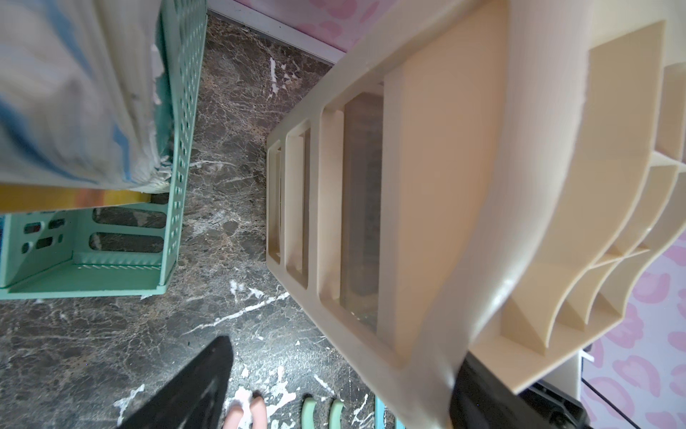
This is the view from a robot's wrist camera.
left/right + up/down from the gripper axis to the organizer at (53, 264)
22.5 centimeters to the left, then 3.2 centimeters down

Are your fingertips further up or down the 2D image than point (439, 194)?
down

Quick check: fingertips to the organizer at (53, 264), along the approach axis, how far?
approximately 9.2 centimeters

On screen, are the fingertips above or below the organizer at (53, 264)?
below

